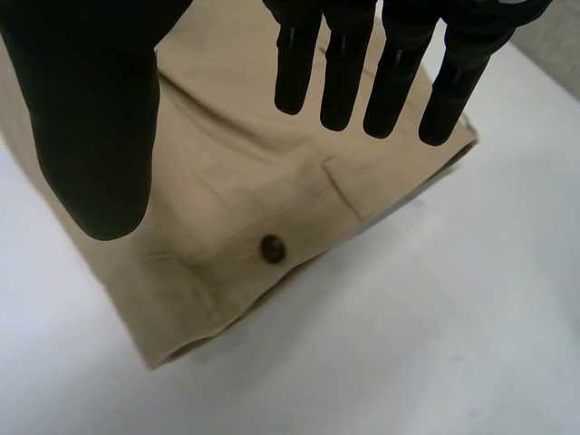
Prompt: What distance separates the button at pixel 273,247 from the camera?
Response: 25.3 cm

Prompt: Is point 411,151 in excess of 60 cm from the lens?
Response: no

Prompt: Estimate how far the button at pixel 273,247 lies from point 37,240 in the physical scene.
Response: 14.4 cm

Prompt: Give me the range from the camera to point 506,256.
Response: 33.1 cm

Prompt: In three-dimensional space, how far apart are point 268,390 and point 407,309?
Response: 12.1 cm

